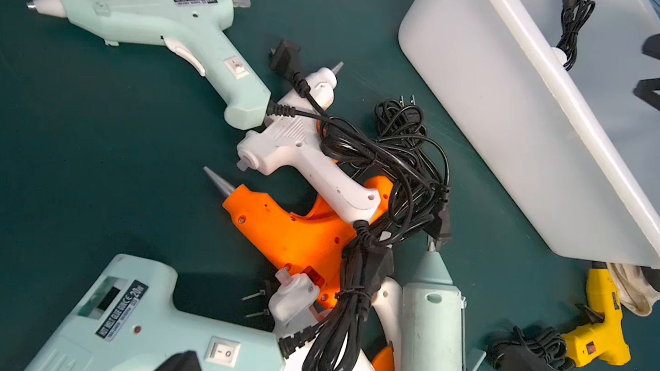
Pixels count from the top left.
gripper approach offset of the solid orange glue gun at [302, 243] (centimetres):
10.5
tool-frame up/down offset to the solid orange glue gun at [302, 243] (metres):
0.043 down
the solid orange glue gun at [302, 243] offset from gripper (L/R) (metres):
0.034 left
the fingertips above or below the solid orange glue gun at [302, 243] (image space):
below
